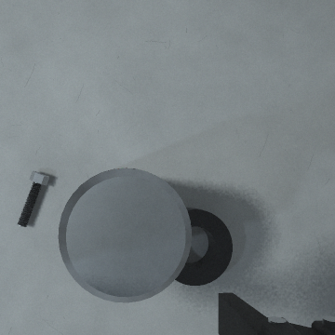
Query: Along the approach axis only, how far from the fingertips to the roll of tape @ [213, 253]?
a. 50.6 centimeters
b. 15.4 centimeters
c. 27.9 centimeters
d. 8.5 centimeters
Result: b
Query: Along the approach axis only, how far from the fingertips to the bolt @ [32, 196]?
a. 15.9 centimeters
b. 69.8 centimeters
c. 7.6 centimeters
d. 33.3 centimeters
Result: a
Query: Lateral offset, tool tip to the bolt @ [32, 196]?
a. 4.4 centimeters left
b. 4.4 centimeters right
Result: a
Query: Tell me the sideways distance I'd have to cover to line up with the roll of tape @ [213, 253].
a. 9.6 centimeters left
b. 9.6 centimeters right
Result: b
